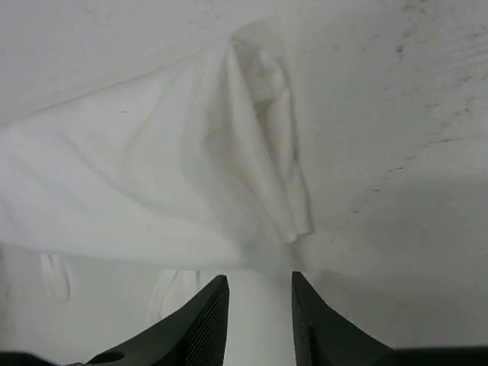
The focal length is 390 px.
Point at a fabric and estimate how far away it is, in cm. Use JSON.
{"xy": [66, 179], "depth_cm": 27.4}
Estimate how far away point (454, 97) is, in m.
0.124
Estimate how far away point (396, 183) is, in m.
0.141
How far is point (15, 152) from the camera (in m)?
0.299
